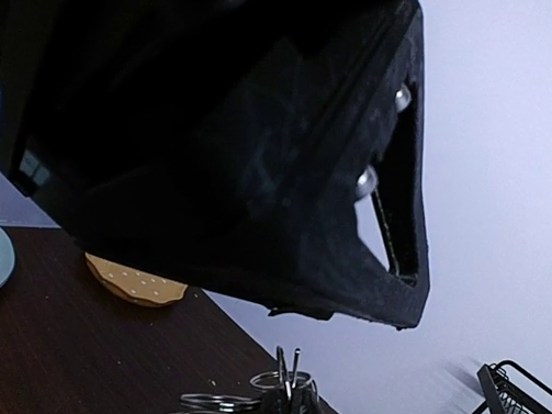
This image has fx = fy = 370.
1. checking depth order, the spot at pixel x=432, y=156 or the spot at pixel x=280, y=258 nearer the camera?
That would be the spot at pixel x=280, y=258.
2. Camera distance of the spot at pixel x=442, y=326?
It's 0.540 meters away.
3. Please tell me the depth of the spot at pixel x=35, y=392 as seen from the camera.
I'd say 0.293 meters.
4. What's the as-the-crow-flies distance from the spot at pixel x=442, y=326 to the spot at pixel x=472, y=19?
It's about 0.538 meters.
